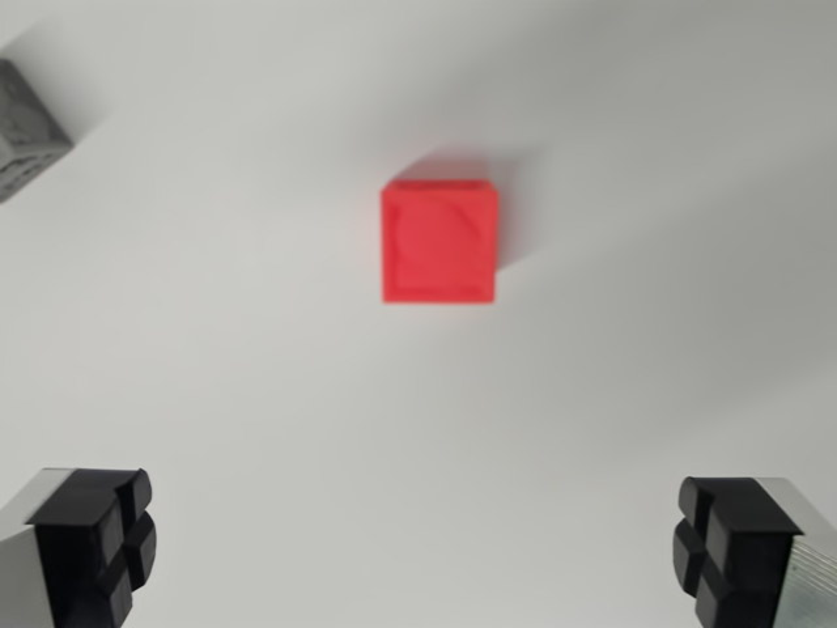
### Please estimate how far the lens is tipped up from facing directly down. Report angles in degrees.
17

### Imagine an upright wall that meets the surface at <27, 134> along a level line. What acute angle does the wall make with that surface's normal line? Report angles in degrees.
90

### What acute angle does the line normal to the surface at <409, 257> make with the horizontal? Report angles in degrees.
89

